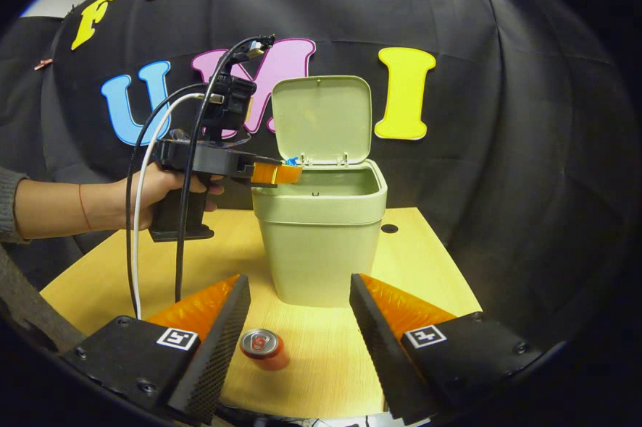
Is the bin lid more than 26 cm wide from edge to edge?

No.

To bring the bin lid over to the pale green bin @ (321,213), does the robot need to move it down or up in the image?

Down.

